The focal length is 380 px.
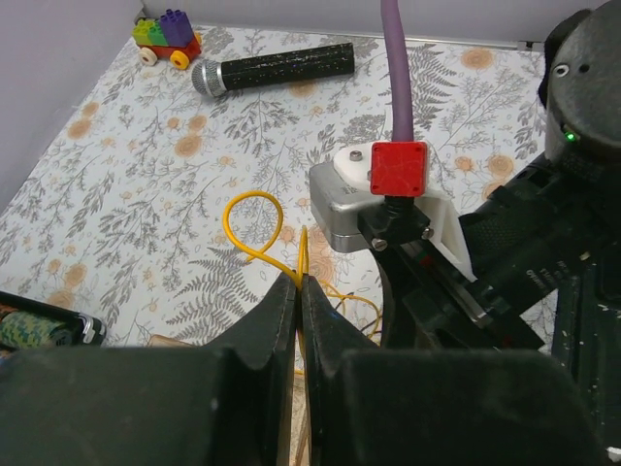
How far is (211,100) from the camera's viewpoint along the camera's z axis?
56.3 cm

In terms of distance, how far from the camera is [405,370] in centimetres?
3.3

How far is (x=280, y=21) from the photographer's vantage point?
0.637 meters

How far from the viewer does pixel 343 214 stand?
0.467 ft

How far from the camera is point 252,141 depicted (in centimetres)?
51.3

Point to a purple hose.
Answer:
(393,58)

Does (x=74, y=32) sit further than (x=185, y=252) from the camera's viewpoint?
Yes

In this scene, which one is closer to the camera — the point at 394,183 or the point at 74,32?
the point at 394,183

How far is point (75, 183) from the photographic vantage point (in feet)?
1.770

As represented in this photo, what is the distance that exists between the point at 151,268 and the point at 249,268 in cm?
12.3

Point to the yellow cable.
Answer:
(303, 255)

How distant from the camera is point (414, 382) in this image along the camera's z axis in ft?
0.105

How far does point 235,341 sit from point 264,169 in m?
0.424

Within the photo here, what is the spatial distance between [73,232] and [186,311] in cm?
21.2

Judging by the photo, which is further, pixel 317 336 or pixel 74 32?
pixel 74 32

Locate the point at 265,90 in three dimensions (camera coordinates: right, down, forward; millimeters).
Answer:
(-54, -212, 552)

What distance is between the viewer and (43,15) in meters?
0.554

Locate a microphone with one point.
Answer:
(281, 66)

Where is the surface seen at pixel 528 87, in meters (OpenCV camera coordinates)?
(0.283, -0.186, 0.471)

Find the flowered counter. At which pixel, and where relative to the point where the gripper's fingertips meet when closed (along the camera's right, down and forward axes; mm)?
(116, 194), offset (-252, -75, 366)

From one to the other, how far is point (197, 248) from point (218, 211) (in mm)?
53
